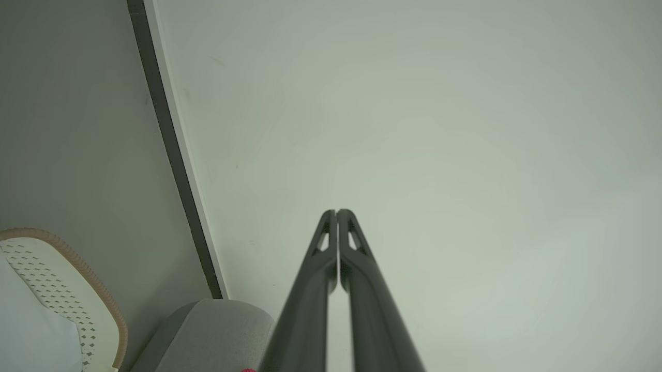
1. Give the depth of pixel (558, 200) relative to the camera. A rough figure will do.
75 centimetres
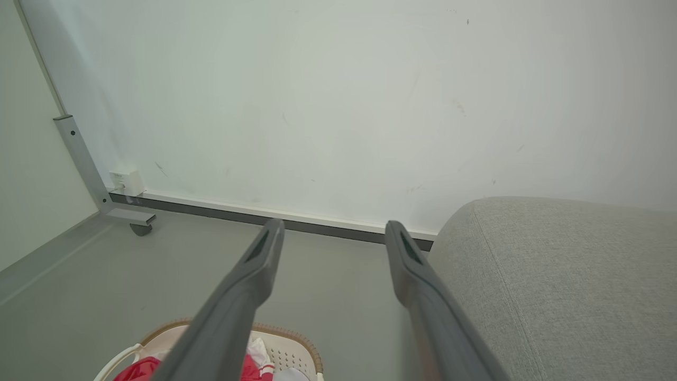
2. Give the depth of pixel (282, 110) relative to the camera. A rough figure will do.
68 centimetres
